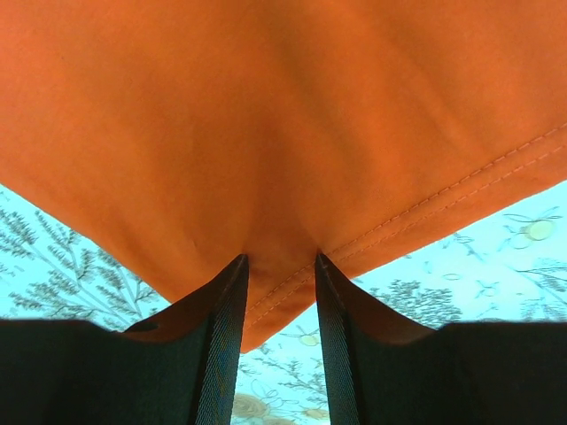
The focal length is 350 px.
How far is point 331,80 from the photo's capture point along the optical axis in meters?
0.11

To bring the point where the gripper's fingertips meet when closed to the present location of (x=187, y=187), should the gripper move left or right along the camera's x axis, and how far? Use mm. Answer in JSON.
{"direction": "left", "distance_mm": 37}

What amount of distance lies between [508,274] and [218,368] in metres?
0.13

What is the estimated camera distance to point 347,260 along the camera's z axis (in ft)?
0.48

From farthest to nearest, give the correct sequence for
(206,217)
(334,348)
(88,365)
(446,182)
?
(206,217)
(446,182)
(334,348)
(88,365)

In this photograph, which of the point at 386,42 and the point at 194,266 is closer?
the point at 386,42

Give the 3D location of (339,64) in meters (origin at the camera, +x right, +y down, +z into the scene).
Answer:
(0.017, -0.046, 0.104)

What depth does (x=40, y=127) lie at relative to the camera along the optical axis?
0.13 meters

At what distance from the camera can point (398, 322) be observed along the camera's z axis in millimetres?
76

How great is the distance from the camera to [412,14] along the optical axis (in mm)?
94

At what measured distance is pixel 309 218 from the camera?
0.456ft

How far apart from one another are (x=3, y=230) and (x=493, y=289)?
228mm

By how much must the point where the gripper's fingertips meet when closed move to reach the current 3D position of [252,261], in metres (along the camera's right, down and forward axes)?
(-0.012, 0.001, 0.004)

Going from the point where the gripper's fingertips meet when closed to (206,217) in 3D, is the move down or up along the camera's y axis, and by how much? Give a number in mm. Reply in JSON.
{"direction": "up", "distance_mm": 19}

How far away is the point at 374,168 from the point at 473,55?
4.5 cm

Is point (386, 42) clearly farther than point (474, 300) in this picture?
No

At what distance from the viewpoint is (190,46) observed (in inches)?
4.15

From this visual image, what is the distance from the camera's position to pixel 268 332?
174 millimetres

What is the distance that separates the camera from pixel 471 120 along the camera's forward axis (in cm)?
11.0

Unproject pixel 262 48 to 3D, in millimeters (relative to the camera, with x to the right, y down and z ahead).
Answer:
(-6, -50, 104)

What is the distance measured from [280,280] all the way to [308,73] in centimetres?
9.0

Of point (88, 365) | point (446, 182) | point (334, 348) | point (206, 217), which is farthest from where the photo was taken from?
point (206, 217)

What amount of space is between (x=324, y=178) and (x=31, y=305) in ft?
0.62

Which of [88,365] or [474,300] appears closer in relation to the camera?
[88,365]

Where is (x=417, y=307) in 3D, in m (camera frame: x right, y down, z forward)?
(0.063, 0.043, 0.164)

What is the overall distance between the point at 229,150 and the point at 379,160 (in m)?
0.05

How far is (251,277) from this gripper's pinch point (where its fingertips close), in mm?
19
